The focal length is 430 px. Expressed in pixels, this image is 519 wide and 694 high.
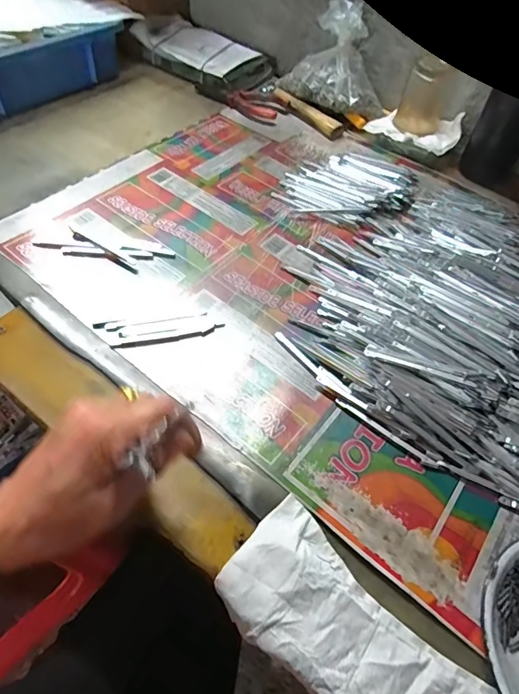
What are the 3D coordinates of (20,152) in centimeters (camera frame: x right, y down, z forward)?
(-29.6, -24.0, 53.6)

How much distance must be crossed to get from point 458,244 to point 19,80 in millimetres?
579

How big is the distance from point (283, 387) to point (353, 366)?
62 mm

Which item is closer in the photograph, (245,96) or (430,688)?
(430,688)

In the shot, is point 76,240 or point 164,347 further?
point 76,240

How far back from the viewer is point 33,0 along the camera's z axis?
62.7cm

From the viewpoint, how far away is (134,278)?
0.43 m

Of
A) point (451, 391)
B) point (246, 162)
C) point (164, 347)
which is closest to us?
point (451, 391)

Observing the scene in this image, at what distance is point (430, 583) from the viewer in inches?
11.16

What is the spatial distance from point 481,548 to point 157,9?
84.3 centimetres

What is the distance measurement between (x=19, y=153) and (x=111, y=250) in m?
0.22

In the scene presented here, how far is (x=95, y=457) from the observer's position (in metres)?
0.22

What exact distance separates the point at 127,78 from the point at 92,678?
0.75m

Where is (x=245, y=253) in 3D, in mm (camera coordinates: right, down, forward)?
(-15, -99, 460)

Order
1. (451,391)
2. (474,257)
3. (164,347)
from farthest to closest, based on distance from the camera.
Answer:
1. (474,257)
2. (164,347)
3. (451,391)

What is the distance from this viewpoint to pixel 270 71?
686mm

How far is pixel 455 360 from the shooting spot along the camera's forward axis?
35.6 centimetres

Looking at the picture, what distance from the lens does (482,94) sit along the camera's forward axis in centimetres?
56.3

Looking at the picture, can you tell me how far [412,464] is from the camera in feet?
1.10

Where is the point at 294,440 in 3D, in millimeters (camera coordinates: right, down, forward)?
(27, 73, 337)

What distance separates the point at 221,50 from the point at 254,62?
0.06 metres

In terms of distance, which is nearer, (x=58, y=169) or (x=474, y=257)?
(x=474, y=257)

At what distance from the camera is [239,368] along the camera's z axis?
0.38 meters
